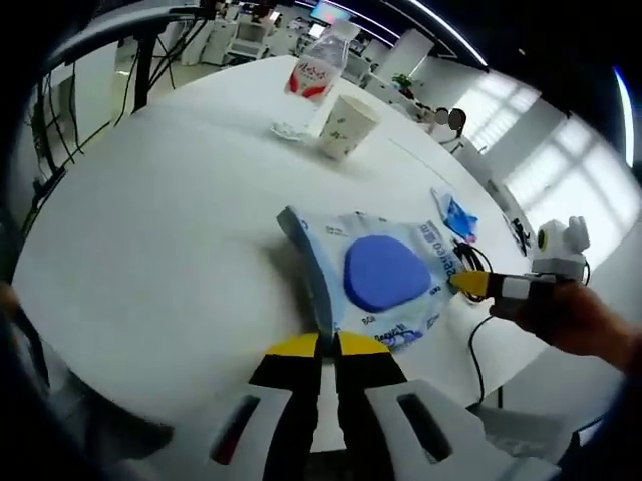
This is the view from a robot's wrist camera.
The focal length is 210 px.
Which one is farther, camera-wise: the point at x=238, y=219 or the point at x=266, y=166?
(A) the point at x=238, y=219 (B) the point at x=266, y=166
B
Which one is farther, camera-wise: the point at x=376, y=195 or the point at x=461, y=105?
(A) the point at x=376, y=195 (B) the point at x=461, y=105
B
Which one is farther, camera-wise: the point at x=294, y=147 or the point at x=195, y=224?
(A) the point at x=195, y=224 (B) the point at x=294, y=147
B
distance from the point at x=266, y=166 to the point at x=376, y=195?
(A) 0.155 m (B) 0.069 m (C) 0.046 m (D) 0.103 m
A
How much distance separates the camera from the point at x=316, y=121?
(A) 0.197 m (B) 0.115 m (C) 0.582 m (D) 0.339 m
D
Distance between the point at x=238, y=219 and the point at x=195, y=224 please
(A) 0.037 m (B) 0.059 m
A
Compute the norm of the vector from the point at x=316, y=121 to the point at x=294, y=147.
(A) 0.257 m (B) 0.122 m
B
